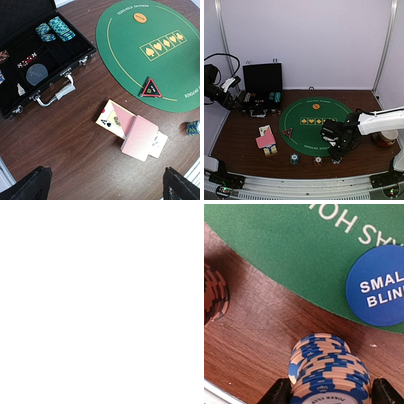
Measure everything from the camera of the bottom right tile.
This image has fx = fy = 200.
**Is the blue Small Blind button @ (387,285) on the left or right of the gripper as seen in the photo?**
Confirmed: right.

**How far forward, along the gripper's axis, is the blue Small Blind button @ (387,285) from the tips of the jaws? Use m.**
Around 0.033 m to go.

